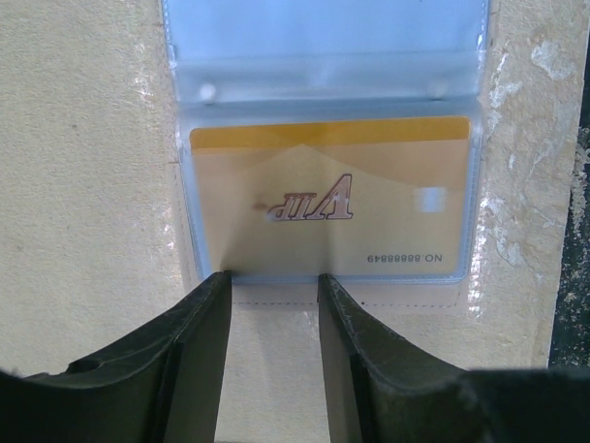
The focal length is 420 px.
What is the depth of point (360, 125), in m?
0.129
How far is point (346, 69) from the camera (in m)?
0.130
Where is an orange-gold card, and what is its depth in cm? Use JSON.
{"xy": [332, 196], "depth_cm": 13.7}
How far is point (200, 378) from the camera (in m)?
0.097
